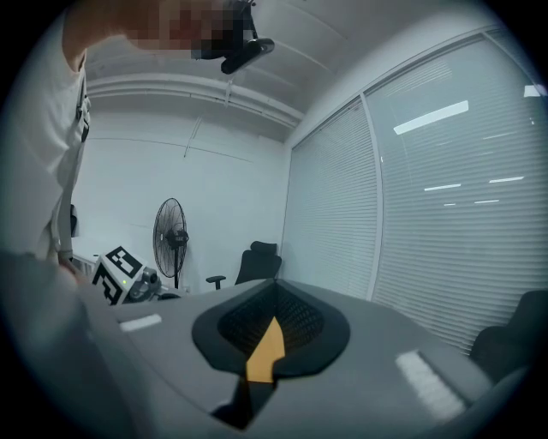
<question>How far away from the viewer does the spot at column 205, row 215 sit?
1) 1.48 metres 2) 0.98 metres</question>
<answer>1</answer>
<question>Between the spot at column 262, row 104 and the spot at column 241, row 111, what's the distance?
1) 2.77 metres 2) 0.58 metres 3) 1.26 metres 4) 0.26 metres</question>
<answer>2</answer>
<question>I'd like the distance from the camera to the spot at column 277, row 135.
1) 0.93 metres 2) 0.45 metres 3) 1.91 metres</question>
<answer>3</answer>
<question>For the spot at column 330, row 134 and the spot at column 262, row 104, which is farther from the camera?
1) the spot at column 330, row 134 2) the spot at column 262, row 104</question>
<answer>2</answer>
